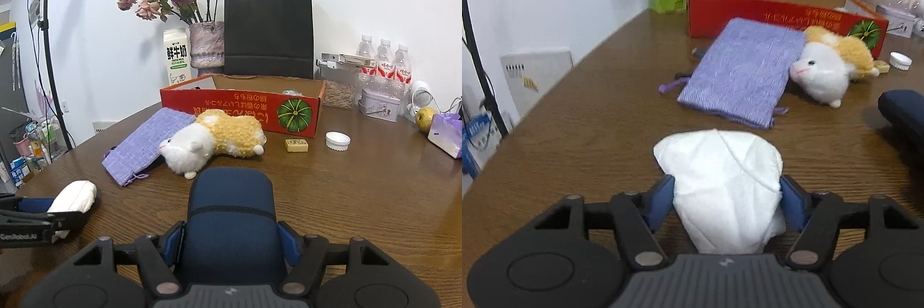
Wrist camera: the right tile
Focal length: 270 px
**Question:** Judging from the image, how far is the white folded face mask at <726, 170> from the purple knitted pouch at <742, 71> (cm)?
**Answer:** 13.5 cm

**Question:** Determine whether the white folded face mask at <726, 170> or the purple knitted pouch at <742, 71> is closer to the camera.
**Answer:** The white folded face mask is closer to the camera.

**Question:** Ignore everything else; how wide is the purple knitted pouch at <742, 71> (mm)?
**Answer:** The purple knitted pouch at <742, 71>: about 91 mm.

